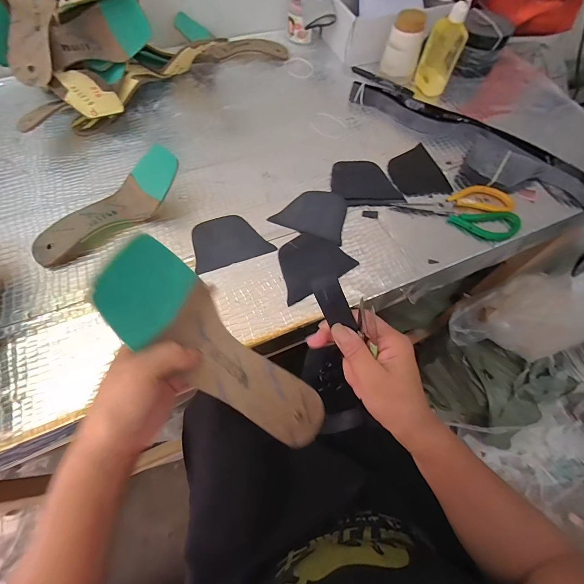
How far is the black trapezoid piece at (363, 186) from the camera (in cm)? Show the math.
Opposite edges: (331, 190), (396, 188)
Physical size ~ 10.9 cm
Size in the image = sqrt((396 - 331)**2 + (190 - 188)**2) = 65 px
Focal length ~ 310 px
Distance from the camera = focal length * physical size / size in the image = 310 * 10.9 / 65 = 52.0 cm
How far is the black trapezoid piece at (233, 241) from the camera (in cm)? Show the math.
Opposite edges: (195, 272), (276, 247)
Physical size ~ 12.6 cm
Size in the image = sqrt((276 - 195)**2 + (272 - 247)**2) = 85 px
Distance from the camera = focal length * physical size / size in the image = 310 * 12.6 / 85 = 46.0 cm
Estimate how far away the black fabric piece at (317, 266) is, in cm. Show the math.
Opposite edges: (287, 304), (358, 262)
Physical size ~ 11.9 cm
Size in the image = sqrt((358 - 287)**2 + (304 - 262)**2) = 82 px
Distance from the camera = focal length * physical size / size in the image = 310 * 11.9 / 82 = 45.0 cm
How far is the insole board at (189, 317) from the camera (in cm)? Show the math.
Opposite edges: (112, 256), (304, 447)
Physical size ~ 23.9 cm
Size in the image = sqrt((304 - 112)**2 + (447 - 256)**2) = 271 px
Distance from the camera = focal length * physical size / size in the image = 310 * 23.9 / 271 = 27.3 cm
